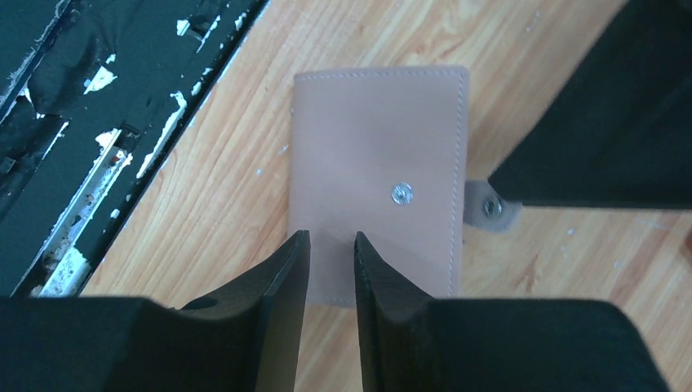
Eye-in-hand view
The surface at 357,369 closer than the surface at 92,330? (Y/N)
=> N.
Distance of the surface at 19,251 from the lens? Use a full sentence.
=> The camera is separated from the surface at 19,251 by 6.3 inches.
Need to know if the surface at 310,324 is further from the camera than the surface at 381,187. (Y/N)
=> Y.
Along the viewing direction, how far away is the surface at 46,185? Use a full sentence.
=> By my estimate, the surface at 46,185 is 6.3 inches from the camera.
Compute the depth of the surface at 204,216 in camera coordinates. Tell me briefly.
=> The scene depth at the surface at 204,216 is 6.8 inches.
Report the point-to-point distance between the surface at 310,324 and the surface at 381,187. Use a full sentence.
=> The estimated distance from the surface at 381,187 to the surface at 310,324 is 3.4 inches.
